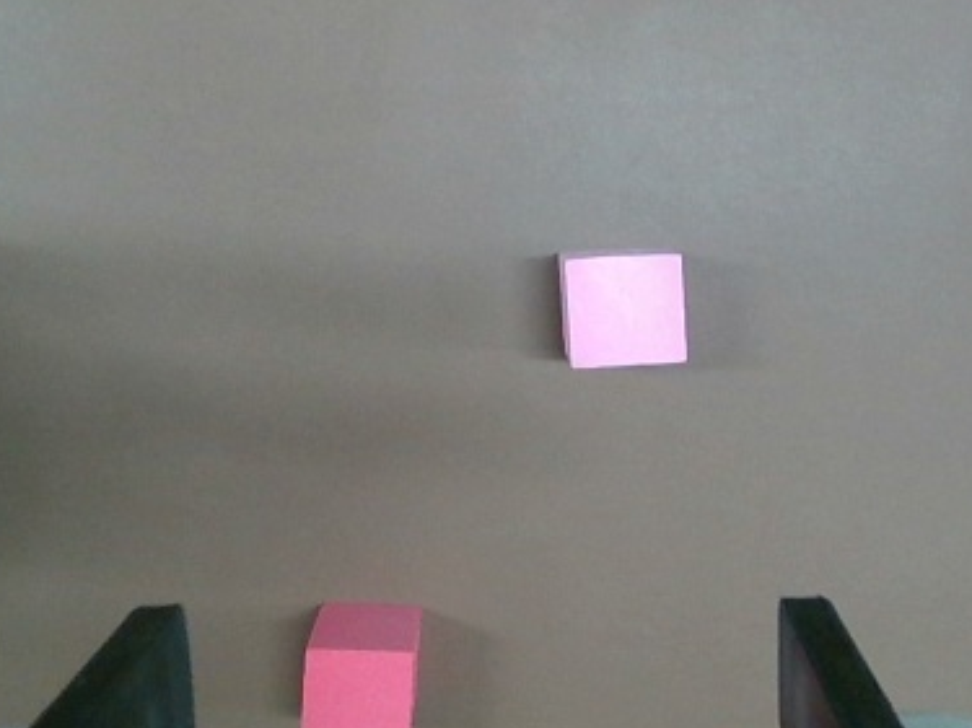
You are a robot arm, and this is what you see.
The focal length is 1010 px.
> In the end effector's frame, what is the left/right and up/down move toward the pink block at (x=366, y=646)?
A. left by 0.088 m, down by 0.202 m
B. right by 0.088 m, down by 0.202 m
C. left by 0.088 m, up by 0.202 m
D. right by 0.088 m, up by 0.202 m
A. left by 0.088 m, down by 0.202 m
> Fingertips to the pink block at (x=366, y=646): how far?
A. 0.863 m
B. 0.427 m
B. 0.427 m
